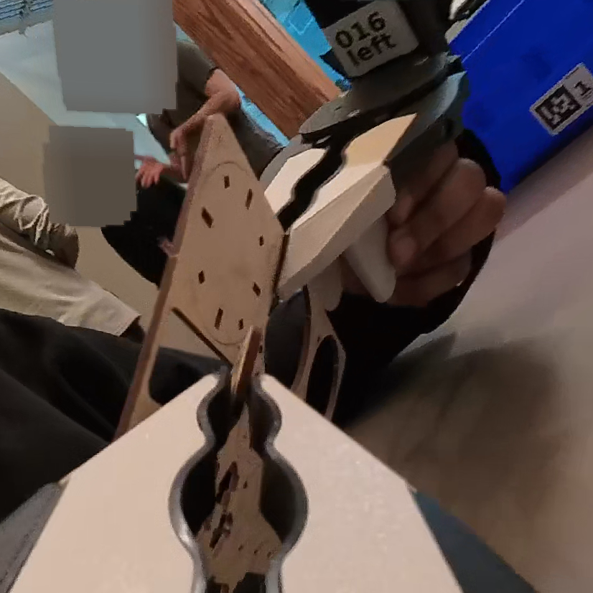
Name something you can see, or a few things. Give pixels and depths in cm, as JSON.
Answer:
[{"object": "laser-cut plywood sheet", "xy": [215, 253], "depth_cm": 17.3}]

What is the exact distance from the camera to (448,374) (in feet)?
1.179

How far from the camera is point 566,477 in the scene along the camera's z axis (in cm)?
22.2

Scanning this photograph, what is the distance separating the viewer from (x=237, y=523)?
7.11 inches

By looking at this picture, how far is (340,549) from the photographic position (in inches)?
3.06

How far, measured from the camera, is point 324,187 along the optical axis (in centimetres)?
24.5
